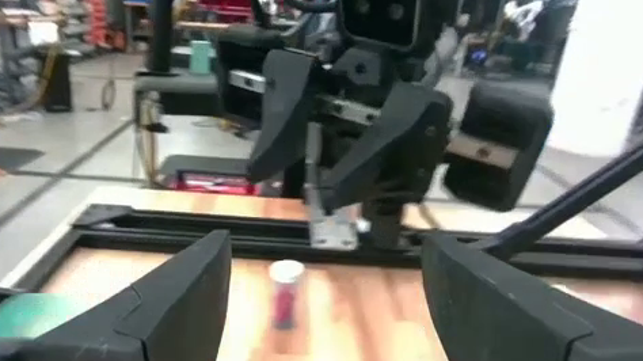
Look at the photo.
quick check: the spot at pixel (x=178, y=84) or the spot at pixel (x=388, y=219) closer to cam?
The spot at pixel (x=388, y=219) is nearer the lens.
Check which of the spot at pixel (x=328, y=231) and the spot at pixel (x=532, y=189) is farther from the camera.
The spot at pixel (x=532, y=189) is farther.
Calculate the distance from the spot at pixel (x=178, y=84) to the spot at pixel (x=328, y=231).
Best guess: 41.5 cm.
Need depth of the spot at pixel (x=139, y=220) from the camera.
About 54.9 cm.
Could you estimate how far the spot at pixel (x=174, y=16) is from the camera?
It's about 80.5 cm away.
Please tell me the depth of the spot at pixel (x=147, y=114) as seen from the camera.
I'd say 81.3 cm.
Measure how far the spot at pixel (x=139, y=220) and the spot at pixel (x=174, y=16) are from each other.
About 44.5 cm.
